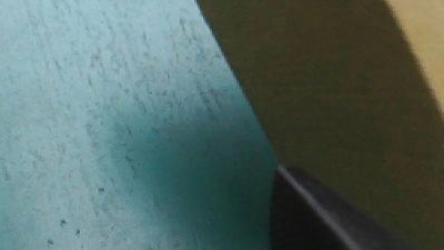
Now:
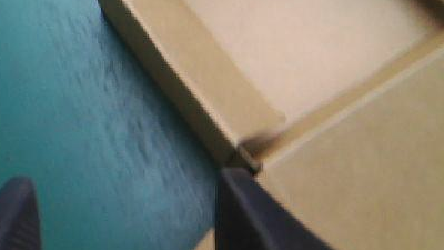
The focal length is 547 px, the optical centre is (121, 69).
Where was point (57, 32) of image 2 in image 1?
[35, 7]
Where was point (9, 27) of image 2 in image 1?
out of view
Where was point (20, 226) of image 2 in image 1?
on the gripper
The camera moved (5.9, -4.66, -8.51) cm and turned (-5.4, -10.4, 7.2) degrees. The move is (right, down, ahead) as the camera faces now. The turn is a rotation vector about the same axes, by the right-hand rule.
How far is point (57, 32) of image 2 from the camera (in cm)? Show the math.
Match in image 1: (35, 7)
Lens distortion: small
With the camera's turn undone = (35, 7) rotated by (5.4, 10.4, -7.2) degrees = (124, -40)
Disparity in y = -40 - 32 = -72 px
Pixels from centre = -40 - 69 = -109 px
Depth = (focal length * move down - pixels from centre * move ahead) / disparity = (547 * (-4.66) - (-109) * (-8.51)) / (-72) = (-2549.02 - 927.59) / (-72) = -3476.61 / (-72) = 48.3 cm
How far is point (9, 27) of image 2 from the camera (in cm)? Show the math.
Match in image 1: out of view, so can't triangulate
Depth by eye ~ 49.0 cm
